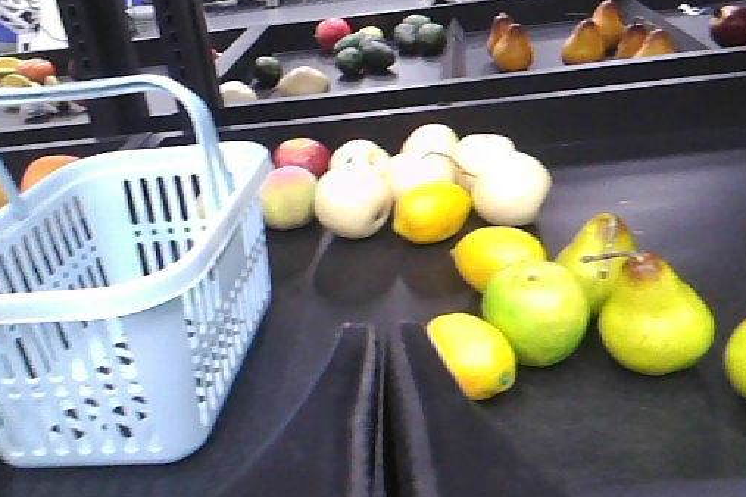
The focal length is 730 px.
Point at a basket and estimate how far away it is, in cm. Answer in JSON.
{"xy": [96, 310], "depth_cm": 42.3}
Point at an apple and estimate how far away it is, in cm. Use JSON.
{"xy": [734, 24], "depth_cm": 127.7}
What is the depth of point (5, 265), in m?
0.56
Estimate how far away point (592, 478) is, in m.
0.45
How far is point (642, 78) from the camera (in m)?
1.07
